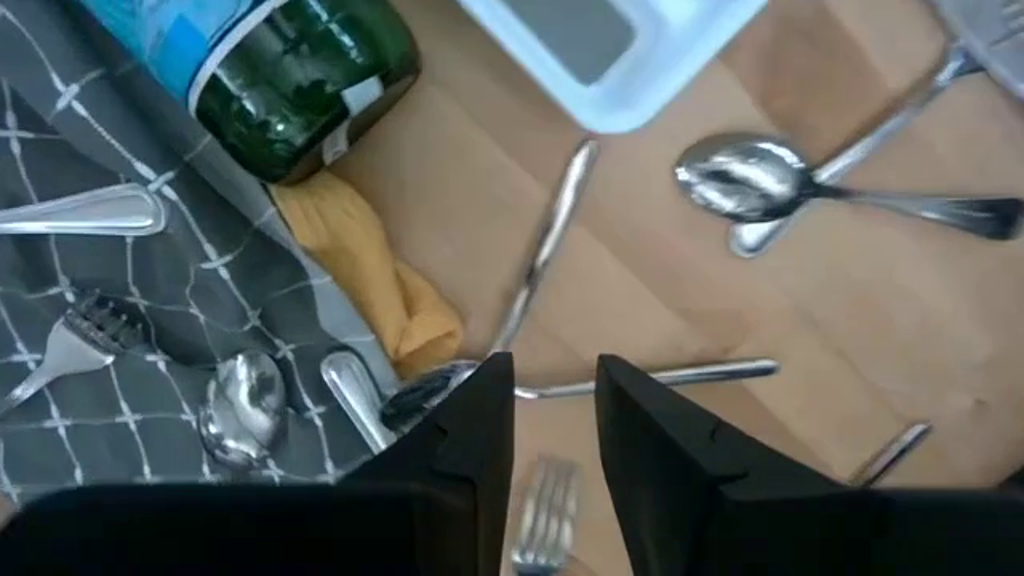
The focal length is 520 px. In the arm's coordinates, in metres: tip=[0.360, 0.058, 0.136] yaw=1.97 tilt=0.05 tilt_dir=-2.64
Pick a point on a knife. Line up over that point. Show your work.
Knife: at (544, 263)
Where the gripper would land: (532, 232)
Error right in the image ≈ 0.006 m
Error up in the image ≈ -0.016 m
Image right, in the arm's axes = (cos(yaw), sin(yaw)) = (cos(1.97), sin(1.97)) = (-0.389, 0.921)
Image up, in the arm's axes = (-sin(yaw), cos(yaw)) = (-0.921, -0.389)
Move = error right · image right + error up · image up = 0.006 · (-0.389, 0.921) + (-0.016) · (-0.921, -0.389) = (0.012, 0.012) m
New position = tip + move = (0.360, 0.058) + (0.012, 0.012) = (0.372, 0.070) m
Length of the move = √(0.012² + 0.012²) = 0.017 m
Already lined up (within 0.02 m)? 0.017 < 0.02, so yes
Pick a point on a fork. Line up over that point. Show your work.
Fork: at (544, 496)
Where the gripper would land: (532, 232)
Error right in the image ≈ 0.011 m
Error up in the image ≈ -0.154 m
Image right, in the arm's axes = (cos(yaw), sin(yaw)) = (cos(1.97), sin(1.97)) = (-0.389, 0.921)
Image up, in the arm's axes = (-sin(yaw), cos(yaw)) = (-0.921, -0.389)
Move = error right · image right + error up · image up = 0.011 · (-0.389, 0.921) + (-0.154) · (-0.921, -0.389) = (0.138, 0.070) m
New position = tip + move = (0.360, 0.058) + (0.138, 0.070) = (0.498, 0.128) m
Length of the move = √(0.138² + 0.070²) = 0.155 m
Already lined up (within 0.02 m)? 0.155 ≥ 0.02, so no
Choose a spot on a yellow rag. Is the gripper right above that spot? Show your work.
Yellow rag: at (368, 274)
Where the gripper would land: (532, 232)
Error right in the image ≈ -0.072 m
Error up in the image ≈ -0.014 m
Image right, in the arm's axes = (cos(yaw), sin(yaw)) = (cos(1.97), sin(1.97)) = (-0.389, 0.921)
Image up, in the arm's axes = (-sin(yaw), cos(yaw)) = (-0.921, -0.389)
Move = error right · image right + error up · image up = -0.072 · (-0.389, 0.921) + (-0.014) · (-0.921, -0.389) = (0.041, -0.061) m
New position = tip + move = (0.360, 0.058) + (0.041, -0.061) = (0.401, -0.003) m
Length of the move = √(0.041² + (-0.061)²) = 0.073 m
Lined up (within 0.02 m)? 0.073 ≥ 0.02, so no
